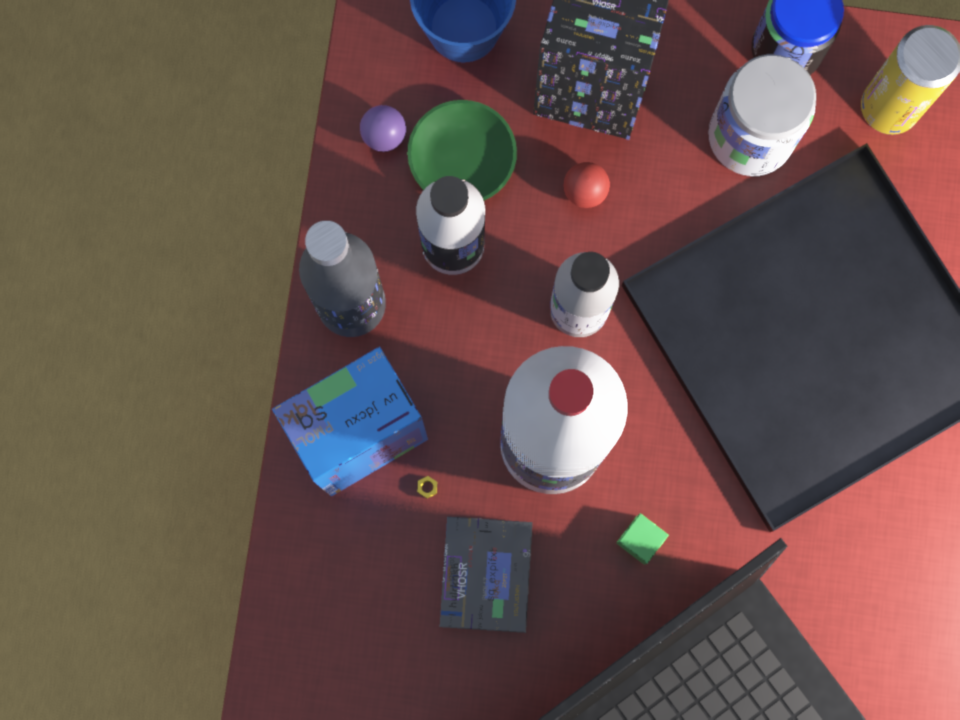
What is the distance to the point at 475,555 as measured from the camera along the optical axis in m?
1.33

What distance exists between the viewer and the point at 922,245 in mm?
1401

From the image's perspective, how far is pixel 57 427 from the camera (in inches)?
86.22

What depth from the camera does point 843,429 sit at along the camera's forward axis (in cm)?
137.5

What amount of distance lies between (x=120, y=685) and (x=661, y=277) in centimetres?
109.7

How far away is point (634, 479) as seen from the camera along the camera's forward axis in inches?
54.01

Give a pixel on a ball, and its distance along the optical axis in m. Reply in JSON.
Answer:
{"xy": [586, 184], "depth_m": 1.374}

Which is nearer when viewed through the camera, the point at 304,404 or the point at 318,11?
the point at 304,404

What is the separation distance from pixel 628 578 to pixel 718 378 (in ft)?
0.62

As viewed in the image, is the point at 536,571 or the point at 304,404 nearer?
the point at 304,404

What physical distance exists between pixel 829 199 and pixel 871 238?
5.0 centimetres

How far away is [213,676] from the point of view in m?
2.14

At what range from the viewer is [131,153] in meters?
2.25

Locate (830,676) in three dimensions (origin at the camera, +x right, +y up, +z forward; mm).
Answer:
(291, -263, 1333)

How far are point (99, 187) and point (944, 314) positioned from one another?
4.207 ft

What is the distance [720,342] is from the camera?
138.8 centimetres

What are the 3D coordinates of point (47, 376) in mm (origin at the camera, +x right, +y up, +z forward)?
(-594, -23, 2201)

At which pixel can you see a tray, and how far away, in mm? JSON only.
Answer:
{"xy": [811, 335], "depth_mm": 1389}

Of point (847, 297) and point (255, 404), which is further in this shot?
point (255, 404)
